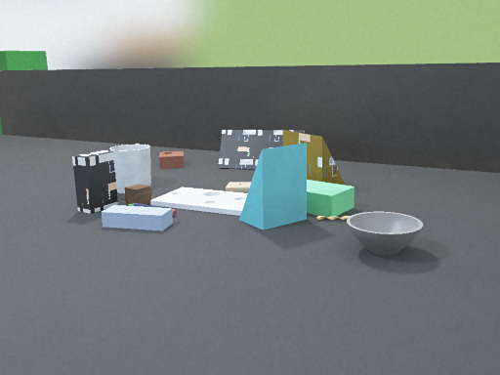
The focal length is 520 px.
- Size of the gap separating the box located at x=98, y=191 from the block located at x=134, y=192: 12 millimeters
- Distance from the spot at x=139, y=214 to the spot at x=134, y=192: 119 millimeters
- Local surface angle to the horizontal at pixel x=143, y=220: 89 deg
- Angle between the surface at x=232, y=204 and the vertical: 89 deg
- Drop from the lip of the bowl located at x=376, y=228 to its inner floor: 34 millimeters
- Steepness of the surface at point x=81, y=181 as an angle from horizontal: 90 deg
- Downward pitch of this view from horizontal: 14 deg
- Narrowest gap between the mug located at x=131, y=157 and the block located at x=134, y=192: 54 millimeters
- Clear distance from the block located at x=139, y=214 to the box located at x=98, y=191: 55 millimeters
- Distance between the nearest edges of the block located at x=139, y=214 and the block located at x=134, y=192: 65 millimeters
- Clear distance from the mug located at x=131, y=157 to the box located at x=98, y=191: 61 millimeters
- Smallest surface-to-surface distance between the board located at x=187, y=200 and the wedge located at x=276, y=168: 5 millimeters
